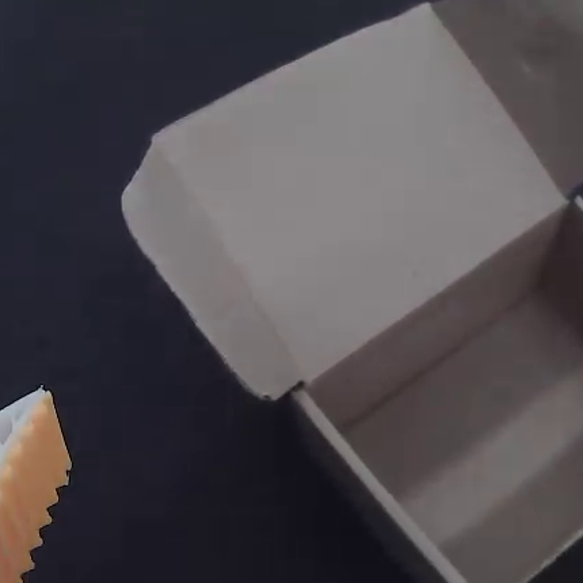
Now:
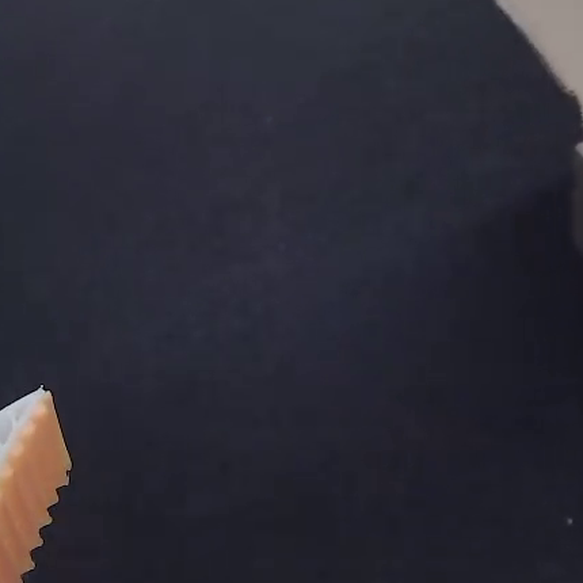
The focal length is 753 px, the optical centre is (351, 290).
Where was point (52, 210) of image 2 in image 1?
out of view
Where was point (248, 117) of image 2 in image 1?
[23, 329]
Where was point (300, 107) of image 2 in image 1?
[66, 321]
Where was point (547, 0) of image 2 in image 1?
[264, 253]
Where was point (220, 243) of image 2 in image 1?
hidden
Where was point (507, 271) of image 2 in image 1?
[251, 479]
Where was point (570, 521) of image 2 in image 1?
out of view
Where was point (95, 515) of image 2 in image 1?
out of view
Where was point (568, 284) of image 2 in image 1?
[307, 487]
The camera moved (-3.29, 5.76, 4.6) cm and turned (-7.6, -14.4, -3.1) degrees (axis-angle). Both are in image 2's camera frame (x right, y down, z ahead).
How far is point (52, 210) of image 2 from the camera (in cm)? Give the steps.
Same point in image 1: out of view, so can't triangulate
Depth by eye ~ 43.2 cm
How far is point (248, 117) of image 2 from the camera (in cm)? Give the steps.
Same point in image 1: (23, 329)
Lens distortion: too large to triangulate
Depth by eye ~ 42.6 cm
